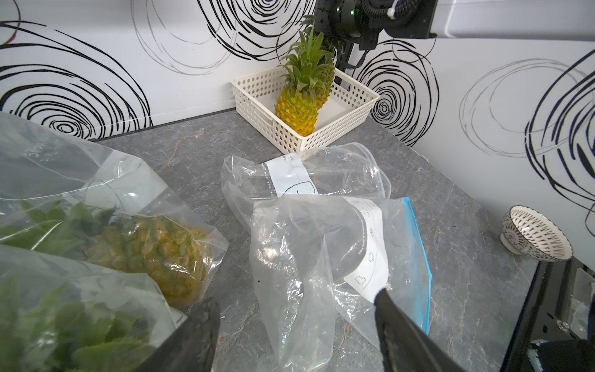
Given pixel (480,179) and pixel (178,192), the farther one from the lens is pixel (480,179).
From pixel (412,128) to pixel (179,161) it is 65.9 cm.
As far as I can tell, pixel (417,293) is 33.6 cm from the camera.
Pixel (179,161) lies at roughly 42.8 cm from the camera.
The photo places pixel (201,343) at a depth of 7.7 cm.
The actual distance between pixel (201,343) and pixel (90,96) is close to 53.4 cm.
